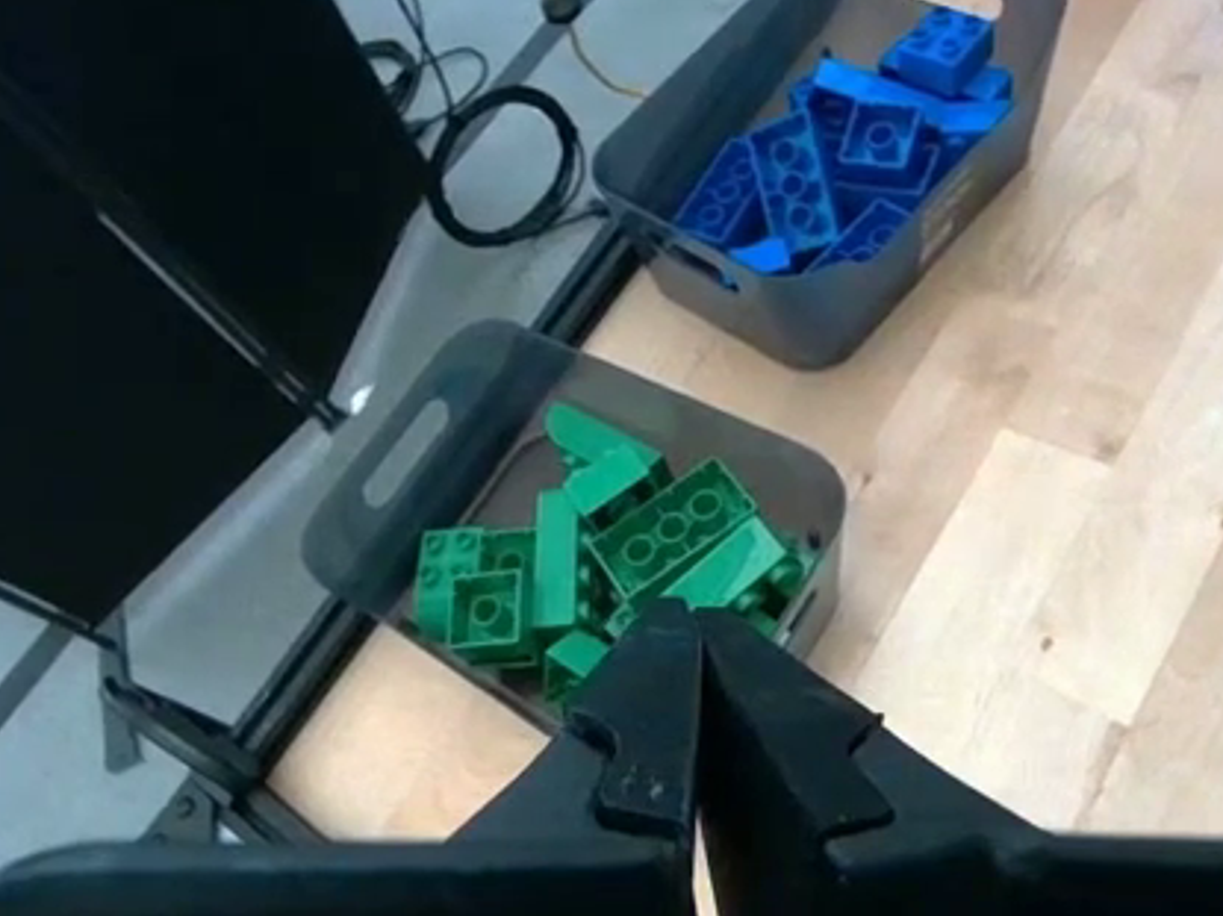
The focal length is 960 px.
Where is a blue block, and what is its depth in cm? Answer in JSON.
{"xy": [788, 160], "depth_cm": 46.2}
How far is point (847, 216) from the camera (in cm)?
46.2
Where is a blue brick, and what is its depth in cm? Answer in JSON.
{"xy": [723, 219], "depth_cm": 47.8}
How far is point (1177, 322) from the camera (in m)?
0.41
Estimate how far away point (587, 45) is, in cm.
193.2
